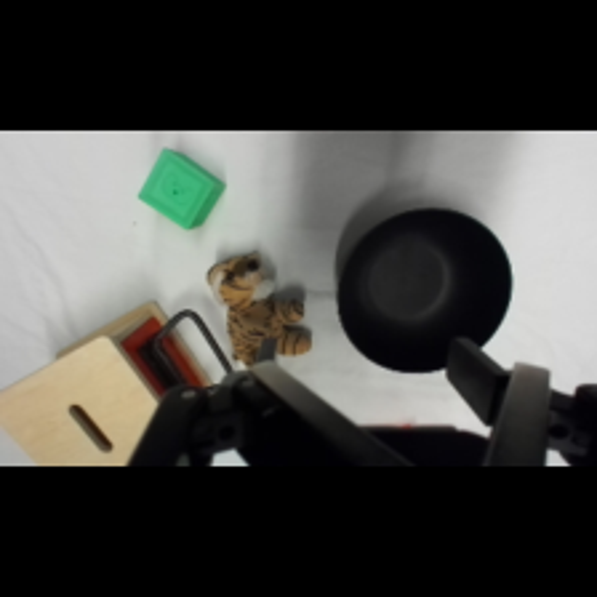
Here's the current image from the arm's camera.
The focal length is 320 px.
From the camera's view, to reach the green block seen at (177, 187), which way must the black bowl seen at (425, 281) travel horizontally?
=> left
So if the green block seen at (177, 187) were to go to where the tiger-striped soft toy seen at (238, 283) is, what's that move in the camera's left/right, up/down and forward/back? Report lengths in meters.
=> right: 0.06 m; down: 0.09 m; forward: 0.03 m
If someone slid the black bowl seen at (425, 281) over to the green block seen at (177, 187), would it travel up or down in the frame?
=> up
